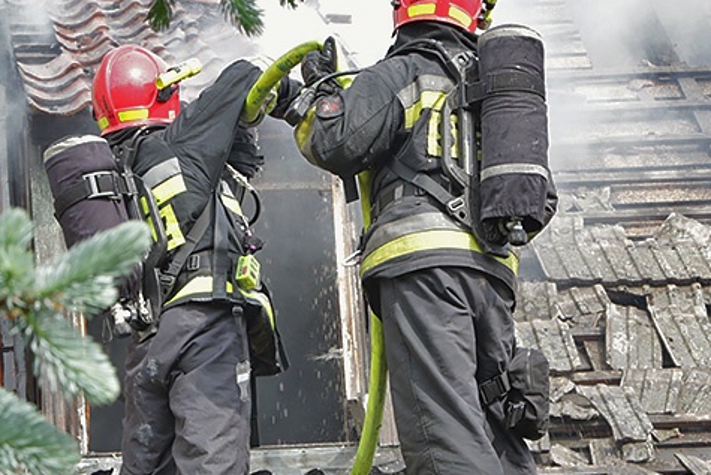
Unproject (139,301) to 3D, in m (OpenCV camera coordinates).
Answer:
(-0.75, 0.22, 10.99)

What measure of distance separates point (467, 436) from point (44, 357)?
21.1 feet

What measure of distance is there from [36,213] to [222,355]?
406 centimetres

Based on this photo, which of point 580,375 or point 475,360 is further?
point 580,375

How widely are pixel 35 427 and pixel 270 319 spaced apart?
28.7 ft

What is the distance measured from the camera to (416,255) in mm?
9596

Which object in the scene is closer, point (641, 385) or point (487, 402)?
point (487, 402)

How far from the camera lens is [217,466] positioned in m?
10.3

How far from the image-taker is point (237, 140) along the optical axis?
1180cm

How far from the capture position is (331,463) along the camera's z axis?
43.3 feet

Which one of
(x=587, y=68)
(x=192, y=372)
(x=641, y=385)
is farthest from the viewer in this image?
(x=587, y=68)

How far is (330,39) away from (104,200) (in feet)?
3.43

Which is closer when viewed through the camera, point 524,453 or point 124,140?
point 524,453

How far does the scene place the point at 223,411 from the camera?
35.0 ft

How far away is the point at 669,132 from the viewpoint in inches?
686

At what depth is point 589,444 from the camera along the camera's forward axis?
43.0 ft

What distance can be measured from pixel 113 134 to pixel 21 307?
9322 millimetres

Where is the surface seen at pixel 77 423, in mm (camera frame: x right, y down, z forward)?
(-1198, 798, 13572)

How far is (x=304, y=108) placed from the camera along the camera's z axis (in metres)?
9.95

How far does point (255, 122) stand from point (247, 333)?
83 centimetres

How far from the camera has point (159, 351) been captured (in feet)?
35.4

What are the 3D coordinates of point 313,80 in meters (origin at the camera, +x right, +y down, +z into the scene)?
(-0.14, -0.51, 10.19)

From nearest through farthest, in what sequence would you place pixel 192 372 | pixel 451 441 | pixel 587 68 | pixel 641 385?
pixel 451 441
pixel 192 372
pixel 641 385
pixel 587 68
